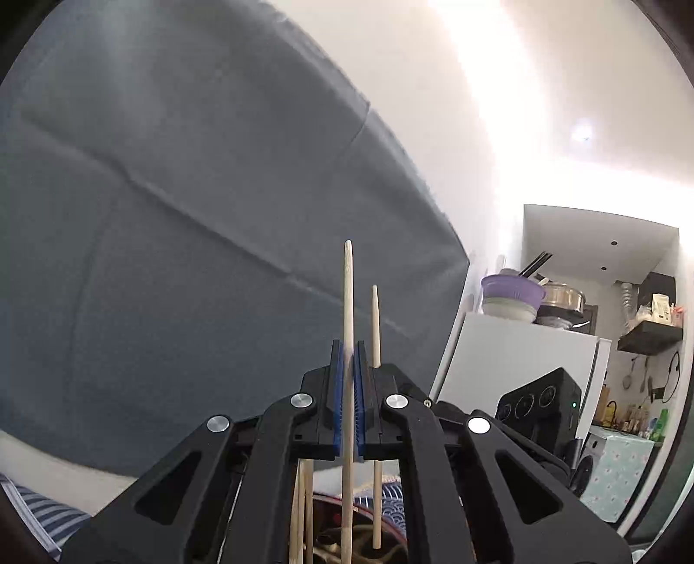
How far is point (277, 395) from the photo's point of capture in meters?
0.32

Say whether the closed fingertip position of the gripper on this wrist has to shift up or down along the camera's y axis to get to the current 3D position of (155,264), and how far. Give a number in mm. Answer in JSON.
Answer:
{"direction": "up", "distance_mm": 51}

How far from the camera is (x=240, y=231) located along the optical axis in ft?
0.84

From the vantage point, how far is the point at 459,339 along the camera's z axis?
0.79 m

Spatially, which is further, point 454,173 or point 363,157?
point 454,173

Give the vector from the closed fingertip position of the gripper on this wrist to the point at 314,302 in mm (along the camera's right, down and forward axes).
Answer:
(-41, -9, 215)

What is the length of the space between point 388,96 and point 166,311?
47.1 centimetres

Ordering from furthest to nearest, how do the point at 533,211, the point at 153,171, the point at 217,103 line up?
the point at 533,211, the point at 217,103, the point at 153,171

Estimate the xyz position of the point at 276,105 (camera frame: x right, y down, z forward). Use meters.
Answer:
(-0.081, -0.205, 0.253)

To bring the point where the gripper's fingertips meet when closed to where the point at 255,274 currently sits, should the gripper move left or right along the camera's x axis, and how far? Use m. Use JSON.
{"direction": "left", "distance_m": 0.098}

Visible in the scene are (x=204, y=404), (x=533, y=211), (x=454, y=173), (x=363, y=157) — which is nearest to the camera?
(x=204, y=404)

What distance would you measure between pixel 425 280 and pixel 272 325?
14.78 inches

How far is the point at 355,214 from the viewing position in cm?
37.7

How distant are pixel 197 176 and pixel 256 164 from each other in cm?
6.8

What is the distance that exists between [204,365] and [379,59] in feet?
1.79

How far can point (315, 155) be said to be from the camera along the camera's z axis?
0.31m

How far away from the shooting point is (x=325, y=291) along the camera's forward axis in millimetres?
356

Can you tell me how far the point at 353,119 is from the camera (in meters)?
0.34

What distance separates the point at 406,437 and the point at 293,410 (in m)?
0.04

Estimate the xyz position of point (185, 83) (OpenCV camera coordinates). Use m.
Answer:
(-0.160, -0.198, 0.173)

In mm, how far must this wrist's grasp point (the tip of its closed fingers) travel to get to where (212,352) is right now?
188

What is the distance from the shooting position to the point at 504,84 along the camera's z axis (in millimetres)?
865

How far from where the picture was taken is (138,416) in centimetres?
18.8

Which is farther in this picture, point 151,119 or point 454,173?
point 454,173

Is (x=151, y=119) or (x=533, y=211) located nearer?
(x=151, y=119)

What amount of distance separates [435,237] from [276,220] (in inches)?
15.97

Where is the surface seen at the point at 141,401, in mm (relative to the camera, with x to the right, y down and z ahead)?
(-207, 120, 191)
